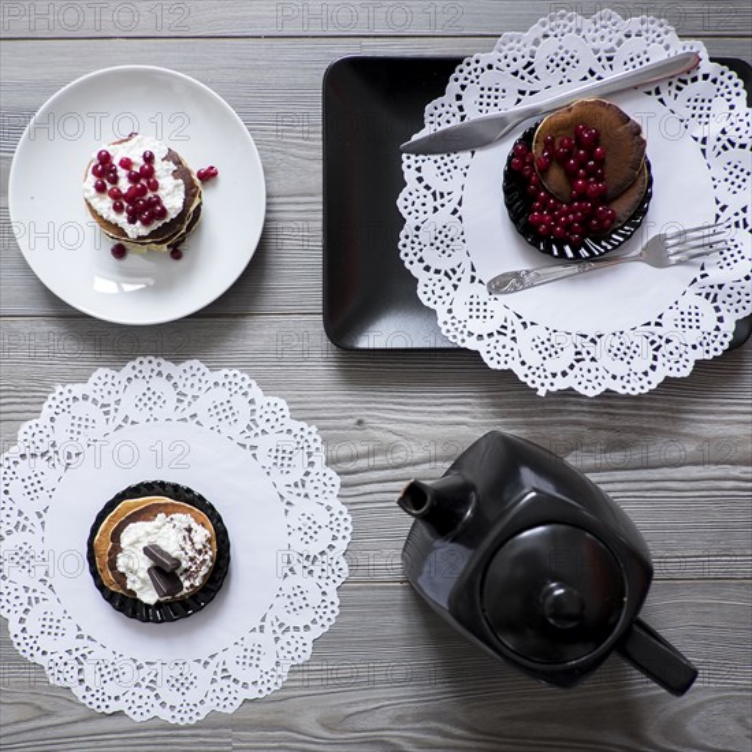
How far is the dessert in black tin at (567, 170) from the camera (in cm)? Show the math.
Edges: (577, 101), (576, 260)
True size parallel to the image plane: about 16.4 cm
Size in pixels = sqrt((577 - 576)^2 + (260 - 101)^2) = 159 px
Focal length: about 840 px
Distance = focal length * true size / size in pixels = 840 * 16.4 / 159 = 86.6 cm
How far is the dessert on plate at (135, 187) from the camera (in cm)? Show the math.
Edges: (124, 137), (124, 256)
True size parallel to the image plane: about 12.1 cm
Size in pixels = 256 - 137 = 119 px
Distance = focal length * true size / size in pixels = 840 * 12.1 / 119 = 85.4 cm
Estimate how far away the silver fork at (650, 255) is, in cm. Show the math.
Edges: (486, 285), (729, 236)
True size parallel to the image plane: about 26.1 cm
Size in pixels = sqrt((729 - 486)^2 + (285 - 236)^2) = 248 px
Distance = focal length * true size / size in pixels = 840 * 26.1 / 248 = 88.4 cm
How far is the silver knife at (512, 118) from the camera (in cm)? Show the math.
Edges: (404, 154), (699, 61)
True size parallel to the image plane: about 32.3 cm
Size in pixels = sqrt((699 - 404)^2 + (154 - 61)^2) = 309 px
Distance = focal length * true size / size in pixels = 840 * 32.3 / 309 = 87.8 cm
